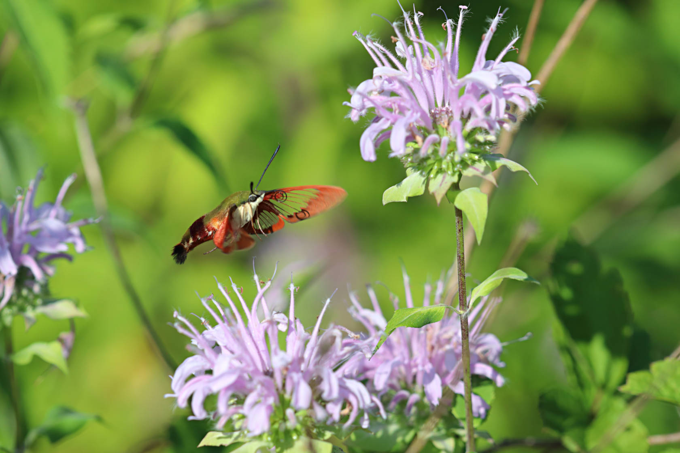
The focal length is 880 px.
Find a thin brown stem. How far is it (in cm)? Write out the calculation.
Position in the image: (107, 227)
Edge pixels: (71, 100), (171, 369)
Span in pixels = sqrt((171 - 71)^2 + (369 - 100)^2) = 287 px
Physical span: about 9.4 cm
Distance from the camera = focal length * physical span / span in pixels = 880 * 9.4 / 287 = 28.8 cm
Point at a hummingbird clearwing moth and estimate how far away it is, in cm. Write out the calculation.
Position in the image: (256, 216)
Edge pixels: (172, 250), (341, 187)
Span in pixels = sqrt((341 - 172)^2 + (250 - 187)^2) = 180 px
Physical span: about 4.9 cm
Distance from the camera = focal length * physical span / span in pixels = 880 * 4.9 / 180 = 24.0 cm
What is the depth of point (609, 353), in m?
0.232
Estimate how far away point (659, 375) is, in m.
0.202
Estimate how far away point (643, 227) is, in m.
0.389
